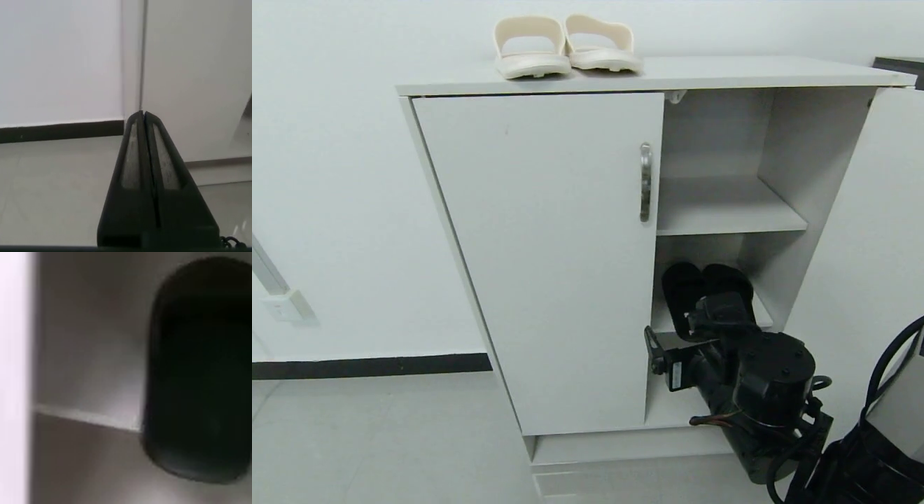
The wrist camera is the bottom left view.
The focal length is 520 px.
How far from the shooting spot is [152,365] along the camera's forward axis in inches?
12.51

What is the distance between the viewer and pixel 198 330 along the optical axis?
1.076 ft

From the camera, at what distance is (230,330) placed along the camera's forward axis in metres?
0.331

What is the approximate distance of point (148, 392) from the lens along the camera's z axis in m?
0.309

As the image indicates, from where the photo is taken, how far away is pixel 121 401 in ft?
1.087
